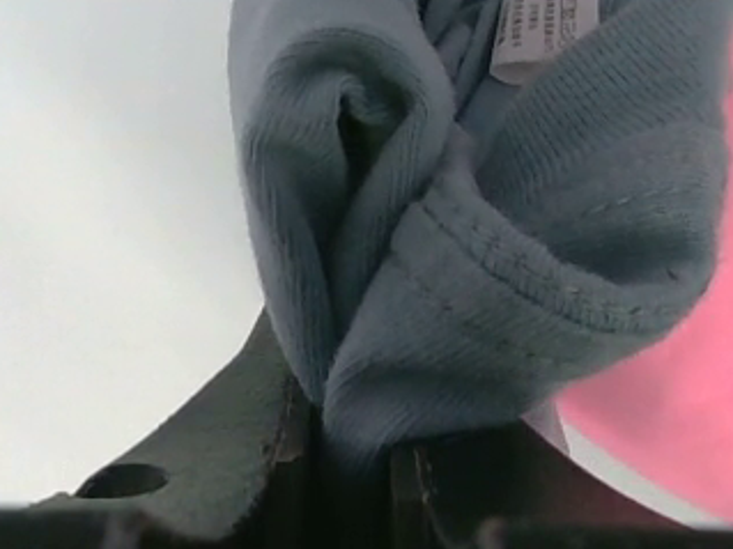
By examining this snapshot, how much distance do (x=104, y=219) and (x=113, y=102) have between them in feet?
0.19

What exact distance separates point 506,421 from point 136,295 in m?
0.38

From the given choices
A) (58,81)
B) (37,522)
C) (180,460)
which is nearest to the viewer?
(37,522)

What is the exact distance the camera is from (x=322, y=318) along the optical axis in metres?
0.10

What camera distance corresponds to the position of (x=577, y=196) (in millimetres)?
102

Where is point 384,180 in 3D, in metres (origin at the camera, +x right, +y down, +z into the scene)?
(0.002, -0.010, 0.098)

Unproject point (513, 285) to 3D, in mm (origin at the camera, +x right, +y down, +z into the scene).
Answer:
(14, 1, 88)

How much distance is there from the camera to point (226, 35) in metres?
0.41

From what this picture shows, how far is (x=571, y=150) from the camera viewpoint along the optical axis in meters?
0.10

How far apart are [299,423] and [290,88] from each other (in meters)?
0.04

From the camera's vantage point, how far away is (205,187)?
0.42 m

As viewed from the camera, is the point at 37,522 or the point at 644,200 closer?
the point at 37,522

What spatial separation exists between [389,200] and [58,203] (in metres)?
0.40

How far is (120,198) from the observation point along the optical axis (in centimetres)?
44.3

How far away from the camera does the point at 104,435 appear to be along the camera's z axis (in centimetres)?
46.9

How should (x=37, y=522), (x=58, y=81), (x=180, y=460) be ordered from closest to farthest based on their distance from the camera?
(x=37, y=522) < (x=180, y=460) < (x=58, y=81)

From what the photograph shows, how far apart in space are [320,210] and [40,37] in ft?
1.30

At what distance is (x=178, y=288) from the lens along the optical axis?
0.44 m

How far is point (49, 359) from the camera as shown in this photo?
477 mm

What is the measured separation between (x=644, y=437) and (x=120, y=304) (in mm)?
260

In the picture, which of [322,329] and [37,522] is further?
[322,329]

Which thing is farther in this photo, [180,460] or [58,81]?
[58,81]

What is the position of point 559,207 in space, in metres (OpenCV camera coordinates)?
(0.022, -0.007, 0.102)
